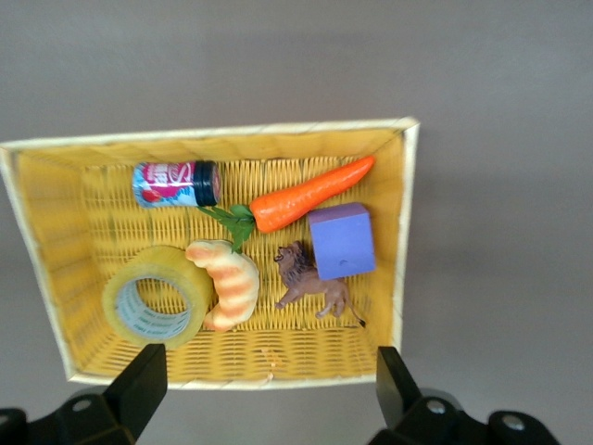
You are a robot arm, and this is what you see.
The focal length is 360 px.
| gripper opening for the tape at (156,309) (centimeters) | 11.5 |
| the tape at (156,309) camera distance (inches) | 17.7 |
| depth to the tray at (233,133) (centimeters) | 32.2 |
